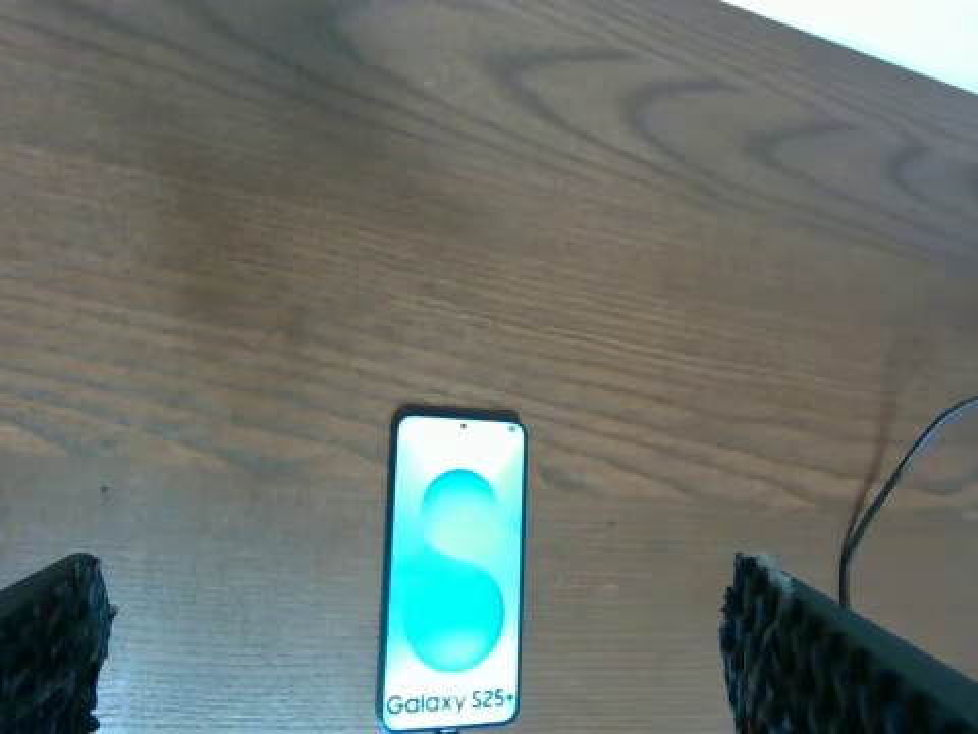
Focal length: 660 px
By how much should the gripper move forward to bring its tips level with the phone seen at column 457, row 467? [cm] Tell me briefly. The phone seen at column 457, row 467: 22 cm.
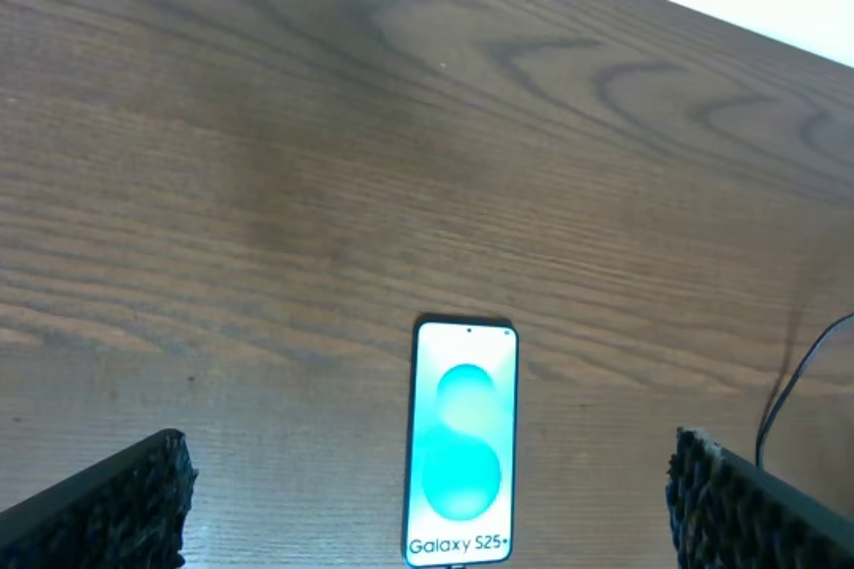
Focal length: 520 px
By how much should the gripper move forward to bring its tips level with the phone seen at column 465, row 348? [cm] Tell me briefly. The phone seen at column 465, row 348: 22 cm.
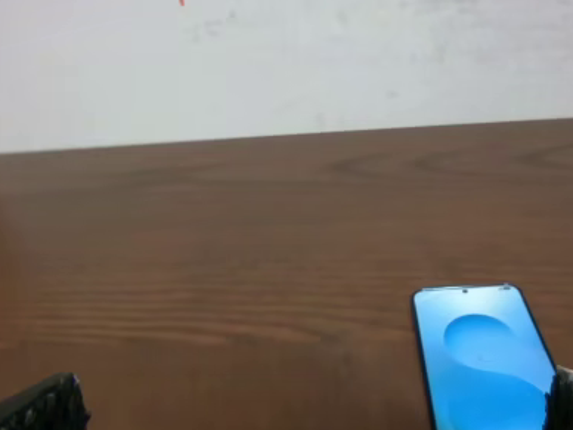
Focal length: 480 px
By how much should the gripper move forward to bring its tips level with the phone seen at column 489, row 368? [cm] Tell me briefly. The phone seen at column 489, row 368: 14 cm.
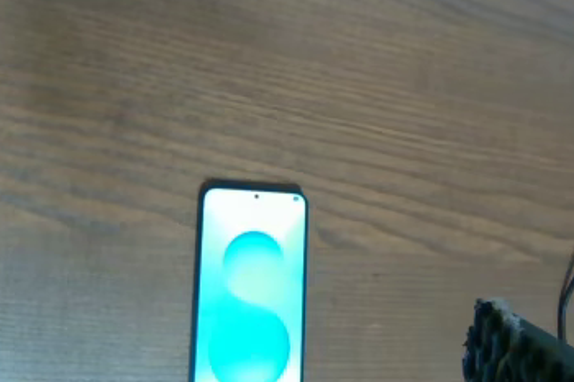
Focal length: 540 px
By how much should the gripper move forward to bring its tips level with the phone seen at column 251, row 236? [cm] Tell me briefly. The phone seen at column 251, row 236: 22 cm.
